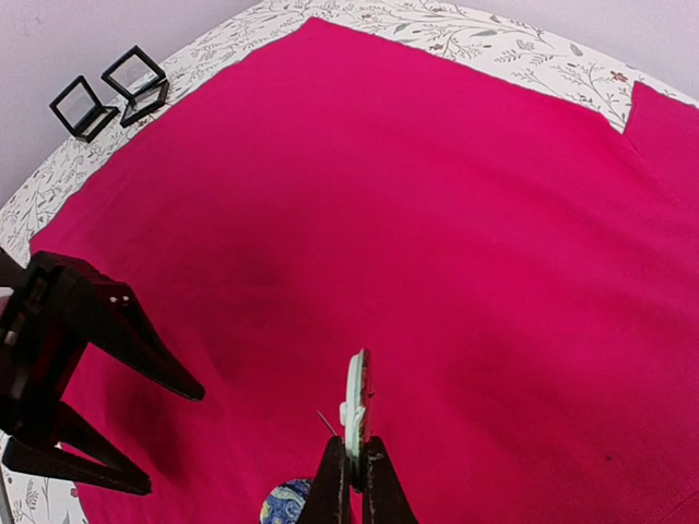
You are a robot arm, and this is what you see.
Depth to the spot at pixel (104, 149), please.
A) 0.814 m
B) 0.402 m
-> B)
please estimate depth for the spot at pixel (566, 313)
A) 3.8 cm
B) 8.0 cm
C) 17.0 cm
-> C)
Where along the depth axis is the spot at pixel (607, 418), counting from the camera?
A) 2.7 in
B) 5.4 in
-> B)
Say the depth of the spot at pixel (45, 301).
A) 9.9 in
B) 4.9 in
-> B)
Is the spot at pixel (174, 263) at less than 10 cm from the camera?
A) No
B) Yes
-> A)
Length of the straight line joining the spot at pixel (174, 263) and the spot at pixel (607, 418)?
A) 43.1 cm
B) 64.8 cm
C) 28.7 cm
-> C)
